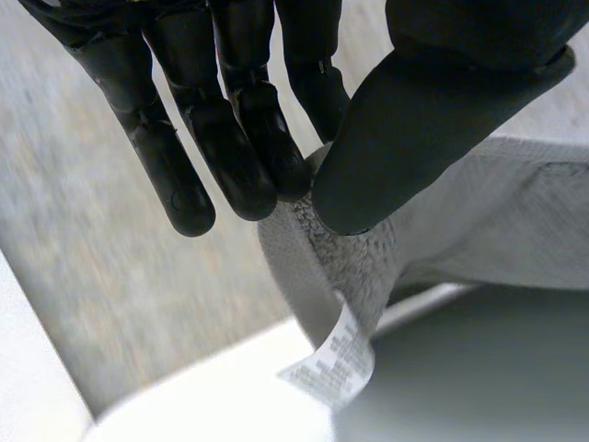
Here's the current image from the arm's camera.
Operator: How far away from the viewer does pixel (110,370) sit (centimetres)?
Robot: Approximately 56.2 centimeters.
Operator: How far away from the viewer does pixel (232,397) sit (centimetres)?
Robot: Approximately 46.1 centimeters.
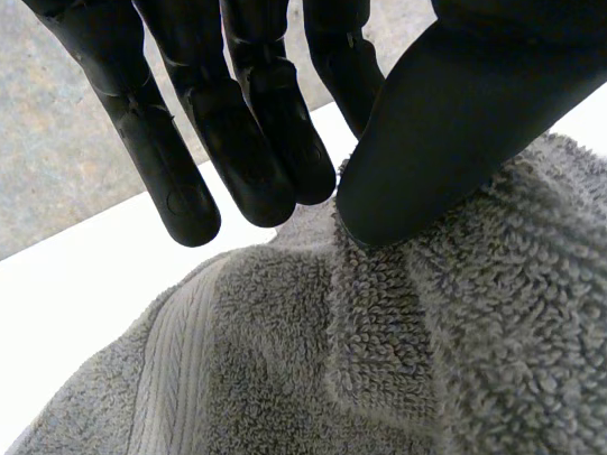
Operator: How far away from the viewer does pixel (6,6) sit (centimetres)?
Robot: Approximately 55.3 centimeters.
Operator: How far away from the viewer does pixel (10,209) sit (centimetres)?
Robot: Approximately 62.0 centimeters.
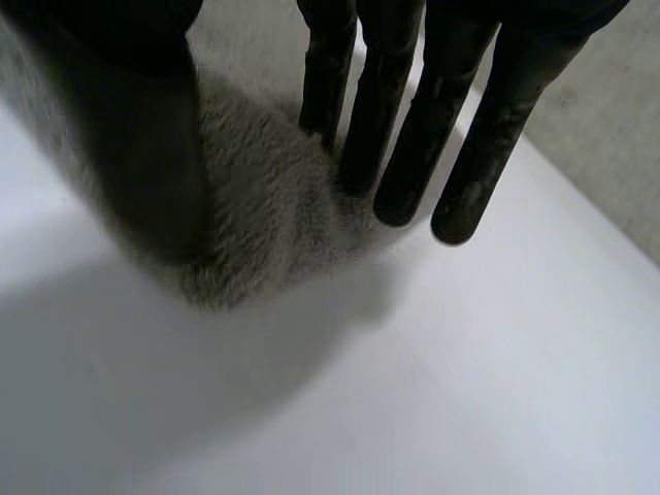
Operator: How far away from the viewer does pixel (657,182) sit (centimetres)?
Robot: Approximately 53.2 centimeters.
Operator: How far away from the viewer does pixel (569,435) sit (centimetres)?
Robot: Approximately 30.9 centimeters.
